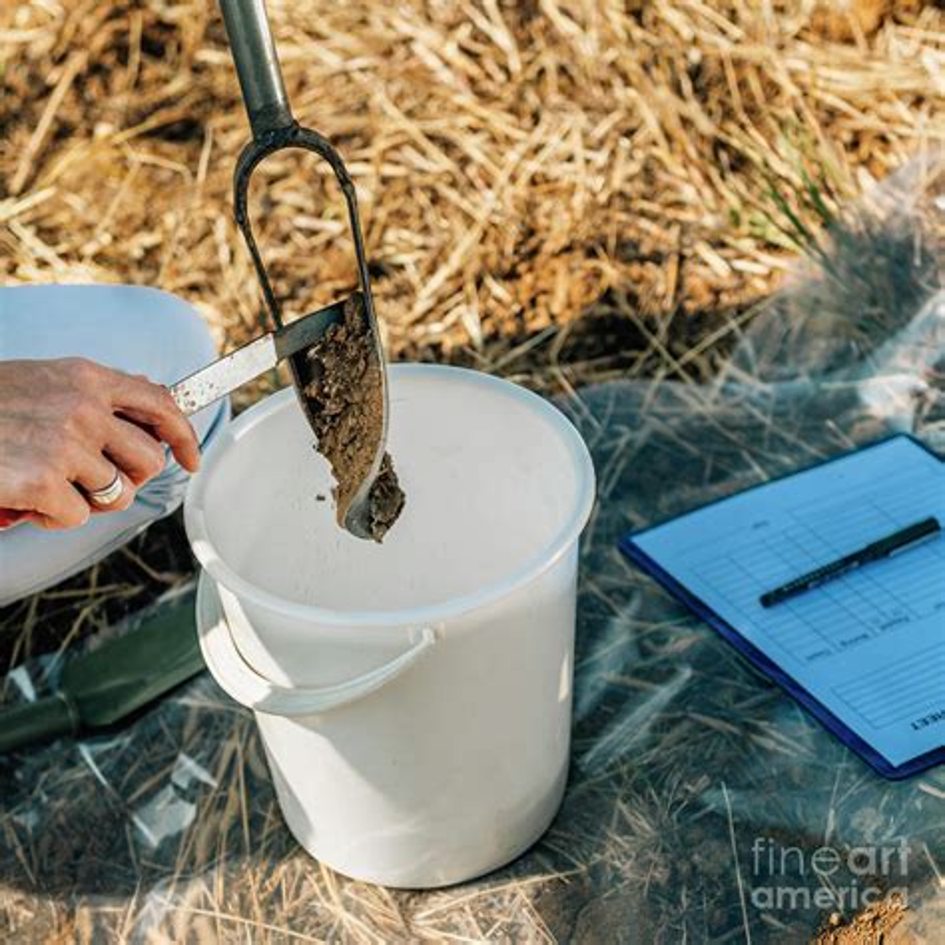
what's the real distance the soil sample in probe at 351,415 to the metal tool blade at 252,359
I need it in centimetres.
8.9 centimetres

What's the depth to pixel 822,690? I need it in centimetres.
153.5 centimetres

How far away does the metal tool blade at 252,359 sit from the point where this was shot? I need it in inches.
51.0 inches

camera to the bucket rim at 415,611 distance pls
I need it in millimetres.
1253 millimetres

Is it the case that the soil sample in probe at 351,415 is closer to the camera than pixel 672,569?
Yes

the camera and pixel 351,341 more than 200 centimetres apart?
No

